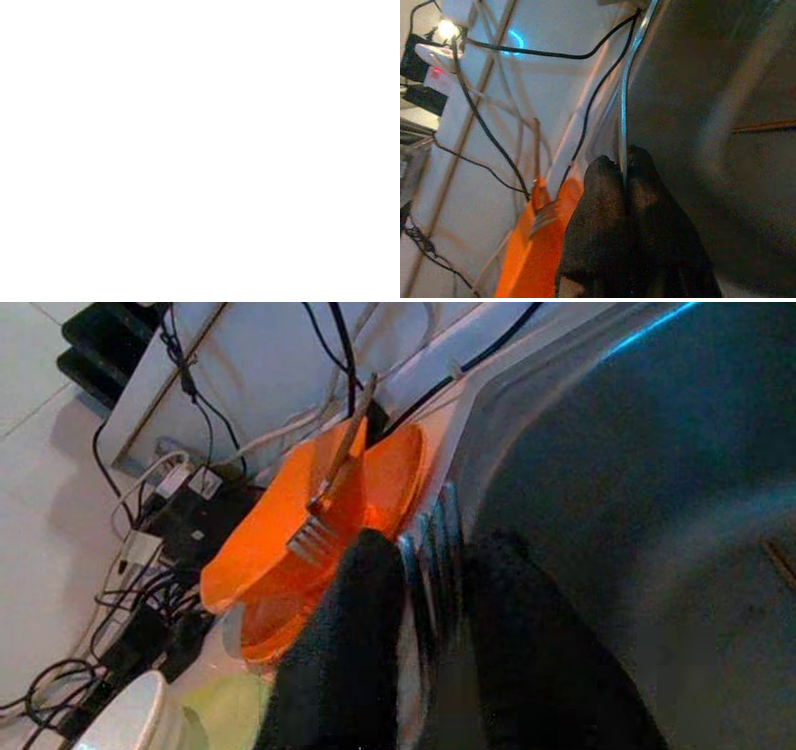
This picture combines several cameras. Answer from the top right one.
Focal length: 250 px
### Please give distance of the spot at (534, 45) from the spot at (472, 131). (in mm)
183 millimeters

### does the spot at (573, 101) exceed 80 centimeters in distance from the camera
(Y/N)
N

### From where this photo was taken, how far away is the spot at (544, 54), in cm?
35.3 centimeters

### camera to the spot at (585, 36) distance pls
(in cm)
42.7 centimeters

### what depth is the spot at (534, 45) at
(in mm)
413 millimeters

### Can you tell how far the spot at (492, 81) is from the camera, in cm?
42.0 centimeters

